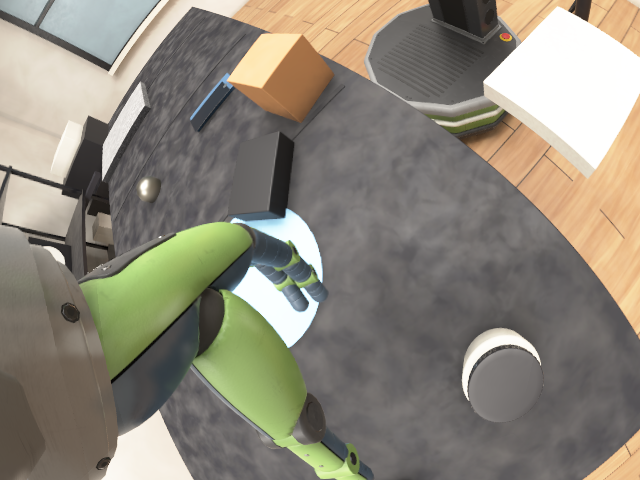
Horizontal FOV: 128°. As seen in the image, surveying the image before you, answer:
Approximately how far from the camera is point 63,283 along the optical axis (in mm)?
38

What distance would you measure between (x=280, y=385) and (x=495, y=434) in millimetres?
284

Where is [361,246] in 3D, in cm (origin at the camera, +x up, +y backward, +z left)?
(-0.8, -33.1, -4.8)

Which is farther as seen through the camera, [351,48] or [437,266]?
[351,48]

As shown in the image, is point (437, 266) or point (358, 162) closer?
point (437, 266)

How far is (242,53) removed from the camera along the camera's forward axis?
22.15 inches

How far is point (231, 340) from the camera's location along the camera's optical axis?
7.4 centimetres

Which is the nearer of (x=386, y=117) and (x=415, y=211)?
(x=415, y=211)

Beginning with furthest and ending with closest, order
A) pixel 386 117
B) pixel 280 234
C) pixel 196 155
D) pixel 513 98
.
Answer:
1. pixel 196 155
2. pixel 280 234
3. pixel 386 117
4. pixel 513 98

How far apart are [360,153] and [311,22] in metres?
1.874

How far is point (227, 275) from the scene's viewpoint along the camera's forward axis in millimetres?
92

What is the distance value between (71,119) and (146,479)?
318.9cm

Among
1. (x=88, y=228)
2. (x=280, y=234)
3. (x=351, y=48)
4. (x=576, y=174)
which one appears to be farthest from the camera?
(x=88, y=228)

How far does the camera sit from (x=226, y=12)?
219.7 cm

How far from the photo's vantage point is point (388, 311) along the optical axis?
30.1 cm

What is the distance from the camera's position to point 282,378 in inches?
3.21

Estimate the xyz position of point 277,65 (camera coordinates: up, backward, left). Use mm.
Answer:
(231, -327, 56)

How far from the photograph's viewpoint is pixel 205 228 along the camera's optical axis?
0.102 m

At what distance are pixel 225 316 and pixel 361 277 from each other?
0.260 m

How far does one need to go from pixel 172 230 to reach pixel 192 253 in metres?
0.533

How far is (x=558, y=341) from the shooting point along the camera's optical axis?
7.97 inches

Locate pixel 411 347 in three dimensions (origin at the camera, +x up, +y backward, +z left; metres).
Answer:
(-0.115, -0.280, -0.097)

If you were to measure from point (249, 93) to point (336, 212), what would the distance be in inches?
9.23
